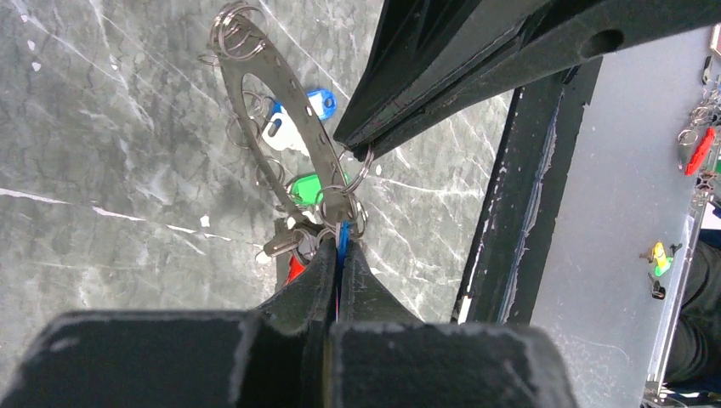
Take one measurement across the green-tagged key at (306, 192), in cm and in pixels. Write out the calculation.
Physical span ≈ 2.3 cm
Endpoints: (302, 176), (310, 205)
Span in the image = sqrt((310 - 302)^2 + (205 - 176)^2) = 30 px
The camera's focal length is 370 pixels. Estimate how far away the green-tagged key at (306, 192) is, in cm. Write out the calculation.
Distance = focal length * physical span / span in the image = 370 * 2.3 / 30 = 28.4 cm
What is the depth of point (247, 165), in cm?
25.8
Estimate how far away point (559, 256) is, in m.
0.46
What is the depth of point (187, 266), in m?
0.24
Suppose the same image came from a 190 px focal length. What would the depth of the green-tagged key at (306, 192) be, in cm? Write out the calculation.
Distance = focal length * physical span / span in the image = 190 * 2.3 / 30 = 14.6 cm
